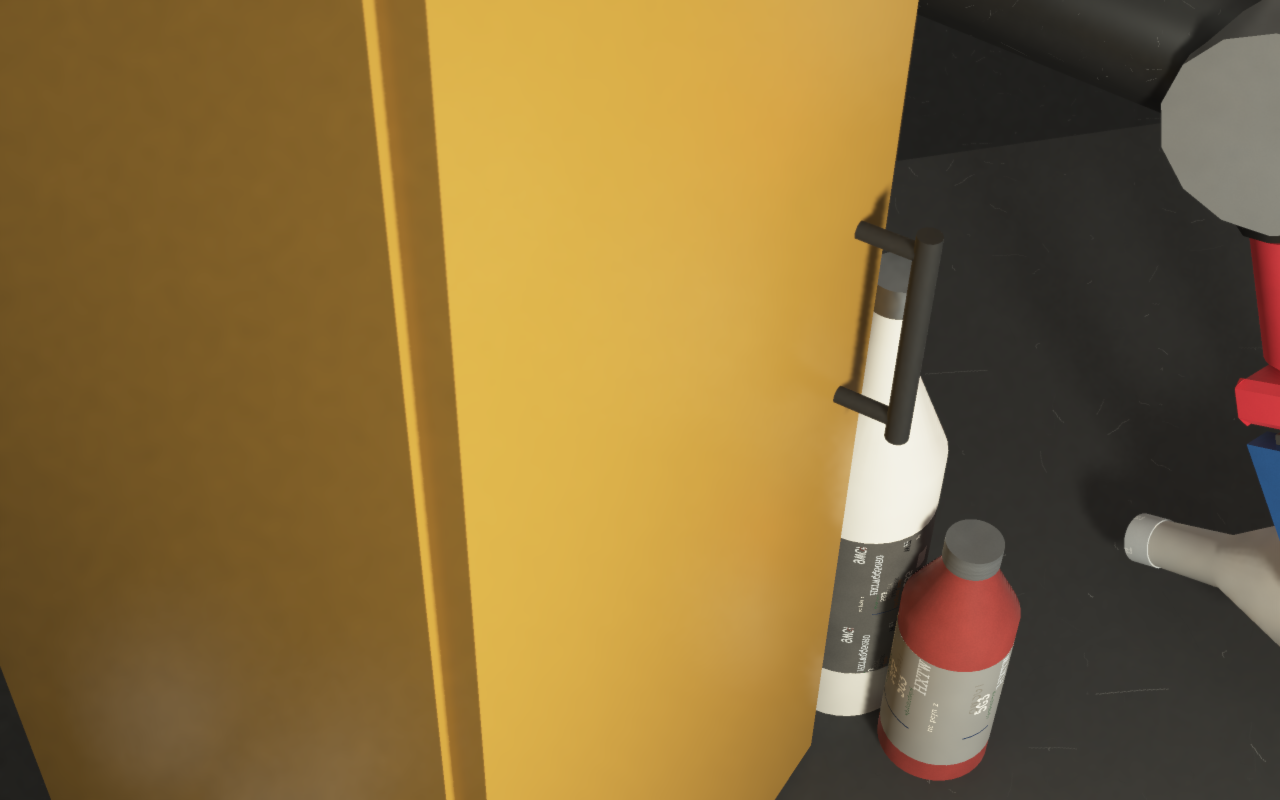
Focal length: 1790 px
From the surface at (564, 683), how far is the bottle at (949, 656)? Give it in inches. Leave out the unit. 13.8
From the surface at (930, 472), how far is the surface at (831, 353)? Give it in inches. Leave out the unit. 6.9
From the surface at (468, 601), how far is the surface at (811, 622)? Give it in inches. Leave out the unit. 15.6
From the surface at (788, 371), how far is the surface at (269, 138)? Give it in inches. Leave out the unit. 12.3
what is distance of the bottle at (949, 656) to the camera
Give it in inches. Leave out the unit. 36.2
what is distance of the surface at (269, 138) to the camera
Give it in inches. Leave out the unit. 17.3
